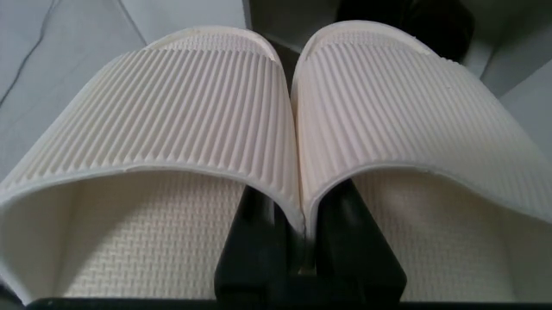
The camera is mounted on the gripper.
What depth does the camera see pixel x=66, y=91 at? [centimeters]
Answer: 91.9 centimeters.
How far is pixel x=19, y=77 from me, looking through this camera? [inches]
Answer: 37.8 inches.
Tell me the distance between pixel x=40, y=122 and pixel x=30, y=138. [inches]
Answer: 2.2 inches.
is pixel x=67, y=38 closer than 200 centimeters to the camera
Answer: Yes.
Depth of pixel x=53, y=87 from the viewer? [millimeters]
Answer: 932 millimeters.
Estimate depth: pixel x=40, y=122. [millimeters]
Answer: 891 millimeters.
